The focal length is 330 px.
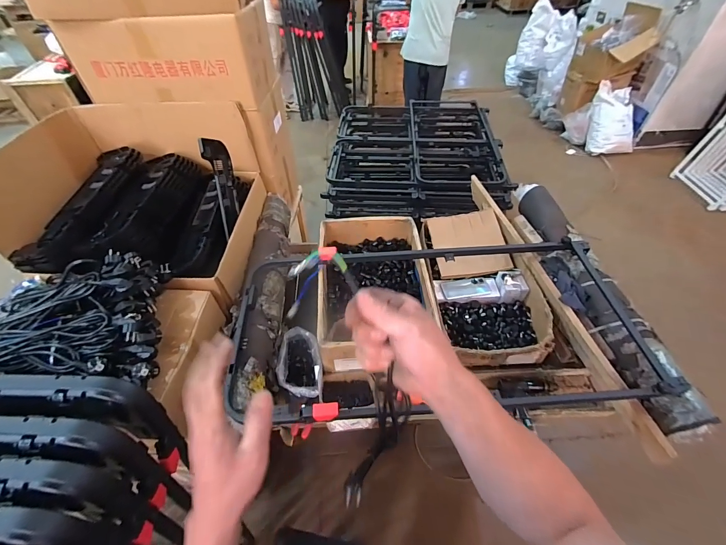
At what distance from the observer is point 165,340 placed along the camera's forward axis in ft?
2.660

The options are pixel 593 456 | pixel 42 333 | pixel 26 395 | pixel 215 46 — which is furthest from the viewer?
pixel 593 456

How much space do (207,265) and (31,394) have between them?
469 millimetres

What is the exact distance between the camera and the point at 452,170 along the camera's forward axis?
7.188 feet

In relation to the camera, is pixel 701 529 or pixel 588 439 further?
pixel 588 439

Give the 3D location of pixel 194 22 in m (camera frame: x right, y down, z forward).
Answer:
(-0.474, -0.704, 0.923)

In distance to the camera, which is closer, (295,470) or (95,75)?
(95,75)

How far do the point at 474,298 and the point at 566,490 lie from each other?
757 mm

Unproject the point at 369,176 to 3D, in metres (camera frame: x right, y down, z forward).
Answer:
(0.050, -0.675, 2.308)

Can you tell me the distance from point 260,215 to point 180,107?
1.417 feet

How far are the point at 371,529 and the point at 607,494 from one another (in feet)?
3.490

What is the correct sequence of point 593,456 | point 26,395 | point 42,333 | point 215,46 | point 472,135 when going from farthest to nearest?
point 472,135 > point 593,456 > point 215,46 > point 42,333 > point 26,395

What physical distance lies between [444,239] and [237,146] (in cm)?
82.6

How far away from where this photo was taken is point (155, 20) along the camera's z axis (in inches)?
36.21

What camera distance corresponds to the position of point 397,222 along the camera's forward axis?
124.2 centimetres

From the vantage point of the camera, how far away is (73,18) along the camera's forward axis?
2.974 ft

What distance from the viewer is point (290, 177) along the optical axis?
152.6 centimetres

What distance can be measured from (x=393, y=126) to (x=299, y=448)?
7.481 ft

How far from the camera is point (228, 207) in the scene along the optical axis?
107.6 centimetres

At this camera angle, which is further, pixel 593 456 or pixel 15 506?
pixel 593 456

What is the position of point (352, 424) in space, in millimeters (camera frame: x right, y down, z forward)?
(-27, 414, 891)

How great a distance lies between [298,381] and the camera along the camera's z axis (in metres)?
1.004

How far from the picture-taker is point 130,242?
0.908 m
